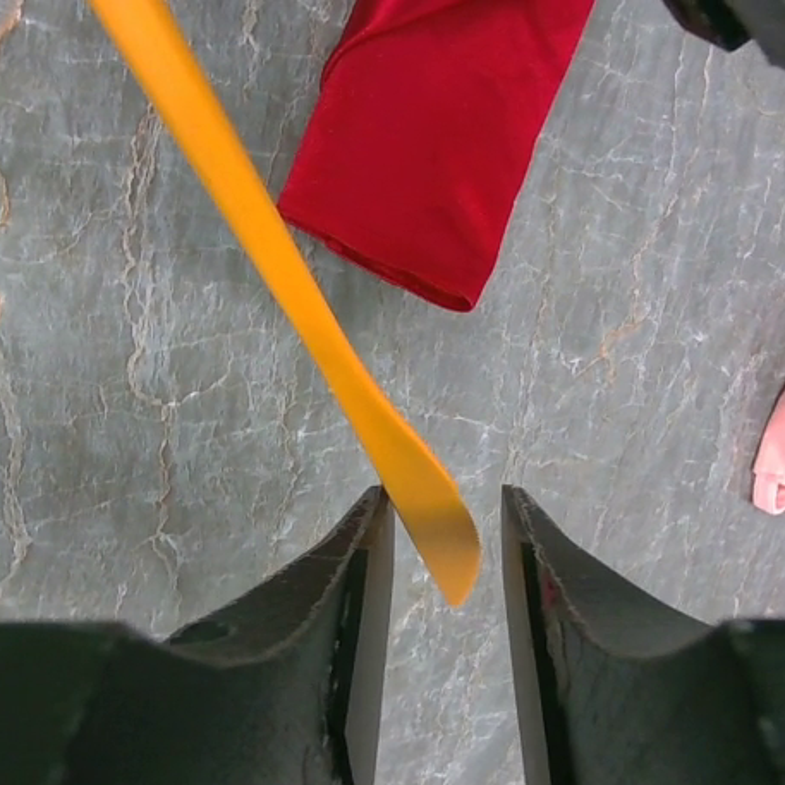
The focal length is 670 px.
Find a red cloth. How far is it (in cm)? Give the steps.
Location: (437, 86)
Opposite edges: (322, 79), (529, 158)
Apparent size = √((529 − 322)² + (158 − 79)²) = 222 px
Physical size ≈ 8.5 cm
Distance from the camera = focal length × physical size ÷ apparent size = 670 × 8.5 ÷ 222 = 25.7 cm
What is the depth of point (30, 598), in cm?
23.6
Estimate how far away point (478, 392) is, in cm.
32.2
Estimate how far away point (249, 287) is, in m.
0.245
